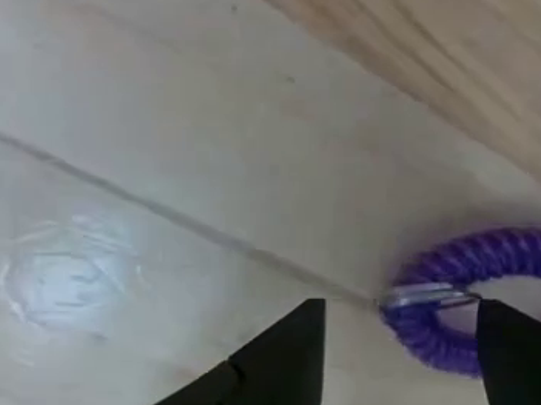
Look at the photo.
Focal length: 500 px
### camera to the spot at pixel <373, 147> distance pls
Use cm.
9.3 cm

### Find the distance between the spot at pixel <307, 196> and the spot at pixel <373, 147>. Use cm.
1.7 cm

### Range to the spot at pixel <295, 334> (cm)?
8.5 cm

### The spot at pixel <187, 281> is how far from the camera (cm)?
11.4 cm

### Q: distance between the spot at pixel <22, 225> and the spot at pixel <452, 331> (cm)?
9.5 cm

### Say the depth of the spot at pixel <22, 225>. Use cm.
10.8 cm

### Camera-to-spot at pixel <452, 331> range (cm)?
11.2 cm

